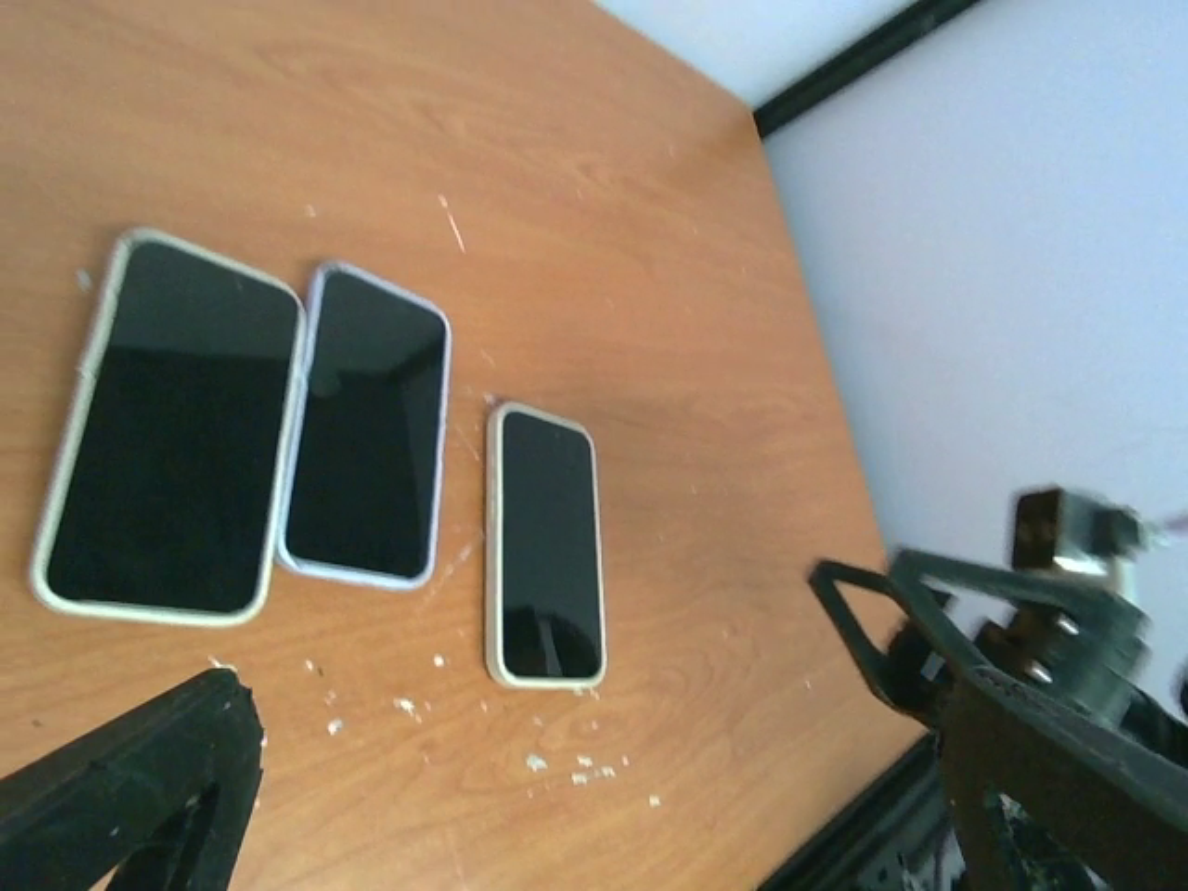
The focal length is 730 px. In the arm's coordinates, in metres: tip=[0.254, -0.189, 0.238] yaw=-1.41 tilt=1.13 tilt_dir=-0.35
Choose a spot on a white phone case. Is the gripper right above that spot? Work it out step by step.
White phone case: at (310, 567)
Where the gripper would land: (107, 776)
Offset right in the picture ≈ 0.049 m
Offset up in the picture ≈ 0.080 m
Picture right, in the arm's axes = (cos(yaw), sin(yaw)) = (cos(-1.41), sin(-1.41)) = (0.160, -0.987)
Picture up, in the arm's axes = (-sin(yaw), cos(yaw)) = (0.987, 0.160)
Move = offset right · picture right + offset up · picture up = 0.049 · (0.160, -0.987) + 0.080 · (0.987, 0.160) = (0.087, -0.036) m
Goal = tip + move = (0.254, -0.189) + (0.087, -0.036) = (0.341, -0.225) m
Distance to move = √(0.087² + (-0.036)²) = 0.094 m
Lined up (within 0.02 m)? 0.094 ≥ 0.02, so no
